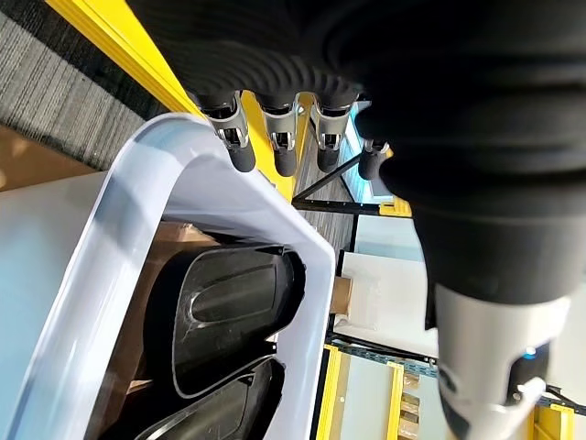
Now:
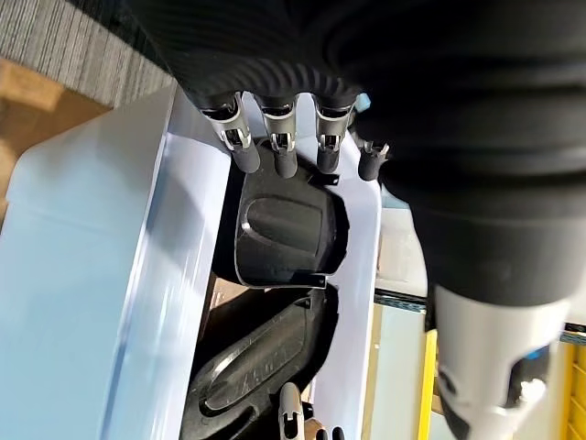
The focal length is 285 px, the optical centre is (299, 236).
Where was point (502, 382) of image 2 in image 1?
on the gripper
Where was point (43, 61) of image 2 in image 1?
[20, 104]
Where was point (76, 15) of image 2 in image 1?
[61, 65]
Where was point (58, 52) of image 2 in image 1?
[36, 97]
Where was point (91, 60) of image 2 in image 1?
[69, 105]
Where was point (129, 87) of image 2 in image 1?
[106, 132]
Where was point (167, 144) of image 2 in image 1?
[87, 237]
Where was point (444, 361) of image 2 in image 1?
on the gripper
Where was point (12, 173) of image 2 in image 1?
out of view
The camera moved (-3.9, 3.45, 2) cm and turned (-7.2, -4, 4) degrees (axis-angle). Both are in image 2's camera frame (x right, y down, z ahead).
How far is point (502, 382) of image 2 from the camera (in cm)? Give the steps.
Match in image 1: it moves with the camera, so can't triangulate
Depth by eye ≈ 6.8 cm
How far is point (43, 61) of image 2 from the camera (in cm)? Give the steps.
Match in image 1: (20, 104)
Lens distortion: small
Without the rotation = (20, 104) rotated by (7.2, 4, -4) degrees = (32, 88)
Shift in y = 88 - 61 = 27 px
Pixels from centre = 88 - 236 = -148 px
Depth = (focal length · move down - pixels from centre · move ahead) / shift = (285 · 3.45 - (-148) · 2) / 27 = (983.25 - (-296)) / 27 = 1279.25 / 27 = 47.4 cm
